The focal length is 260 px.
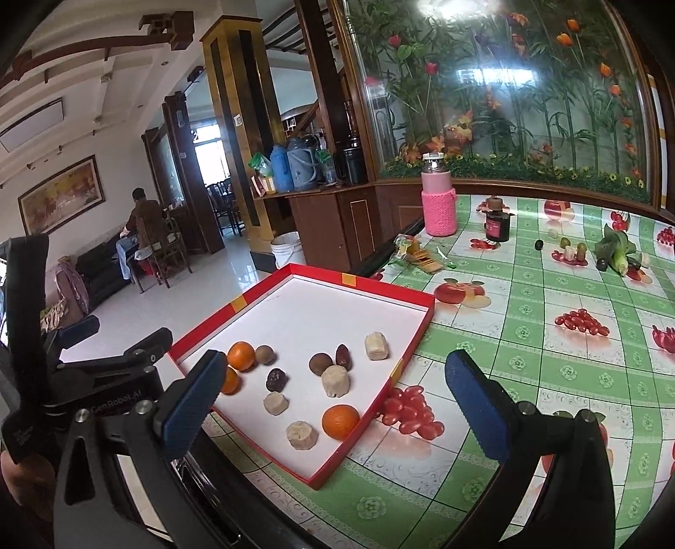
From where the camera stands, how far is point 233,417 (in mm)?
226

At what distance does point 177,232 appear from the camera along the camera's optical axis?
2961 millimetres

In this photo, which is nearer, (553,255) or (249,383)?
(249,383)

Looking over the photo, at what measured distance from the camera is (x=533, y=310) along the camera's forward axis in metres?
0.275

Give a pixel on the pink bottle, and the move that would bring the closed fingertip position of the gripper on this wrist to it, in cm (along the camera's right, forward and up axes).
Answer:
(439, 207), offset (22.4, 38.3, 18.9)

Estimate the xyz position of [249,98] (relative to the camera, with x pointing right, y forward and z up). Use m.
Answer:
(-0.710, 1.696, 1.492)

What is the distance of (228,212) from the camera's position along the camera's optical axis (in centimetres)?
403.3

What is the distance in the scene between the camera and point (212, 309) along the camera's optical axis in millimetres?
2010

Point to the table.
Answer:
(549,380)

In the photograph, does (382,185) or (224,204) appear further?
(224,204)

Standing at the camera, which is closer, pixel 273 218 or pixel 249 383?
pixel 249 383

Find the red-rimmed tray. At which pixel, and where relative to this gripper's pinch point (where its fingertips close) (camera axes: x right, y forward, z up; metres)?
(411, 342), offset (0.079, 0.126, -0.030)

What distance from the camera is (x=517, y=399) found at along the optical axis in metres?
0.182

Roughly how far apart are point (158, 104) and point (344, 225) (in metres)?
3.648

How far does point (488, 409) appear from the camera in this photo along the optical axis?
0.214ft

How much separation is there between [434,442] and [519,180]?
136.9 cm

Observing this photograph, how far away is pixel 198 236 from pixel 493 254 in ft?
12.508

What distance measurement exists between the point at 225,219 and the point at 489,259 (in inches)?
182.95

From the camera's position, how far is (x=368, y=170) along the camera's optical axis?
1.470m

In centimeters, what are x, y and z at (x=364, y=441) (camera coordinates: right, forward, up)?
(2.6, 19.6, -14.3)
